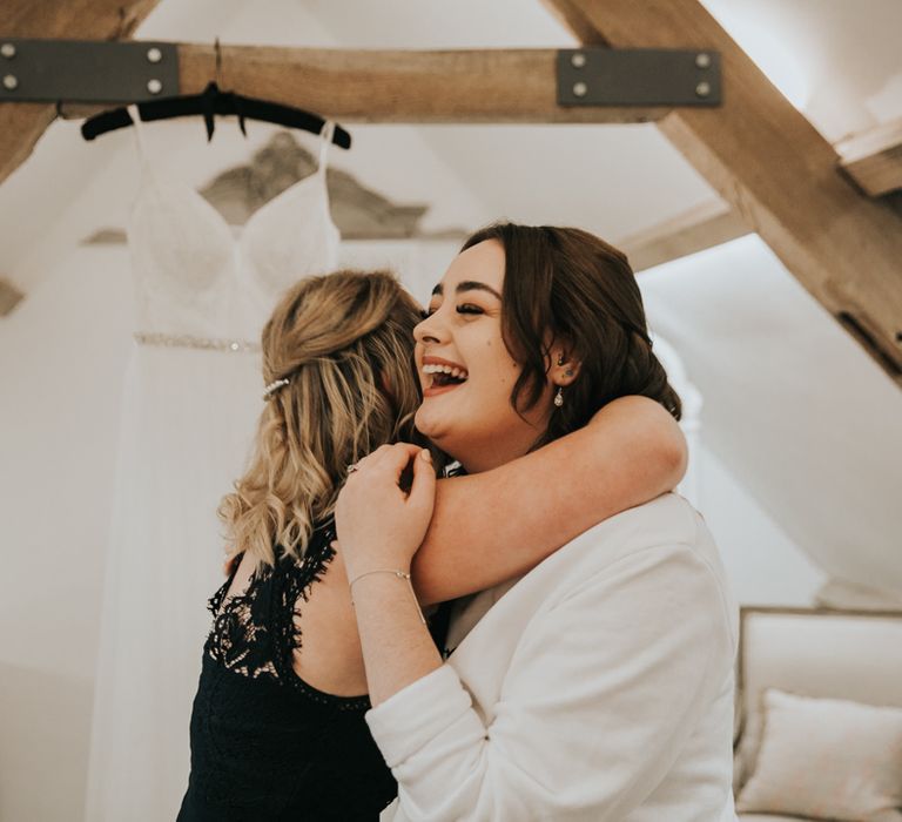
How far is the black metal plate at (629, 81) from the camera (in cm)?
179.4
